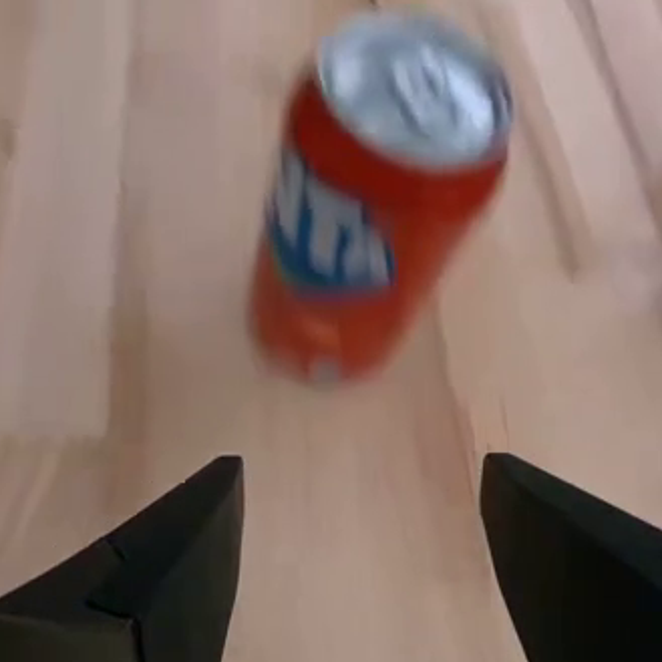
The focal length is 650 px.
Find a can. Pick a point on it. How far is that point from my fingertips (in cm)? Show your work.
Where the fingertips would meet: at (372, 477), depth ~ 10.9 cm
Can: at (391, 159), depth ~ 16.0 cm
Ahead = object depth - fingertip depth = 16.0 - 10.9 = 5.1 cm
Right of the fingertips ~ 1.0 cm
Down from the fingertips ~ -6.9 cm
Straight-line distance = sqrt(ahead**2 + right**2 + down**2) = sqrt(5.1**2 + 1.0**2 + (-6.9)**2) = 8.6 cm
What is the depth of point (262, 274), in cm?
23.2
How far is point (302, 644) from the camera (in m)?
0.219
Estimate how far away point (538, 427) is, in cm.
27.5
